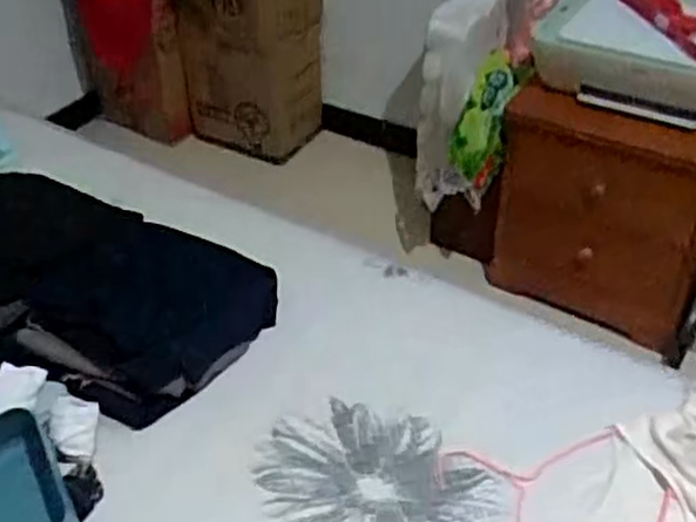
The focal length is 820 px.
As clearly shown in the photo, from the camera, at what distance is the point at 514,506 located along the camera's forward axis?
0.97m

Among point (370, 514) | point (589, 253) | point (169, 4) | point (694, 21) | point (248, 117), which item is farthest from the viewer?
point (248, 117)

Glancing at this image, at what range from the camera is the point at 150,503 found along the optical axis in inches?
38.56

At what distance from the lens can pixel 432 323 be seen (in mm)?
1207

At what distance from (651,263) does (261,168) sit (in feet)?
3.39

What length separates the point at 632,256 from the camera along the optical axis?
5.242 feet

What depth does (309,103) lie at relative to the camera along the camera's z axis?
2438 mm

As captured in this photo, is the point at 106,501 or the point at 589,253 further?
the point at 589,253

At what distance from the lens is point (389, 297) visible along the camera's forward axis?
1212 millimetres

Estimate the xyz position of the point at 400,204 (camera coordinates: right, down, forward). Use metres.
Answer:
(0.154, -0.167, 2.430)

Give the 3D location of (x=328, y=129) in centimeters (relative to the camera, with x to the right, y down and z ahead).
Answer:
(-5.5, -35.9, 221.5)

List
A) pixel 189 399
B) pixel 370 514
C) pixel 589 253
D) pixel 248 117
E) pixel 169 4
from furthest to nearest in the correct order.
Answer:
pixel 248 117 > pixel 169 4 > pixel 589 253 > pixel 189 399 > pixel 370 514

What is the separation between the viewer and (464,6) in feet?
5.75

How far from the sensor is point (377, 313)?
1.20 metres

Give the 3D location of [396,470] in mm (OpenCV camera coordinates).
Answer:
(56, 252, 1005)

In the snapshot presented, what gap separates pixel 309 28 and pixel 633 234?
999mm

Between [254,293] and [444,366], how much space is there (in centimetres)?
29.1

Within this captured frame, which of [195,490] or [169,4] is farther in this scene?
[169,4]

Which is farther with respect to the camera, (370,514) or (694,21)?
(694,21)

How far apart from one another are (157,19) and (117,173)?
682mm

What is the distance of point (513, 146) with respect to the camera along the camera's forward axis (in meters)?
1.60

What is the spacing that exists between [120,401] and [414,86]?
1.37 m

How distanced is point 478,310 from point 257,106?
4.028ft
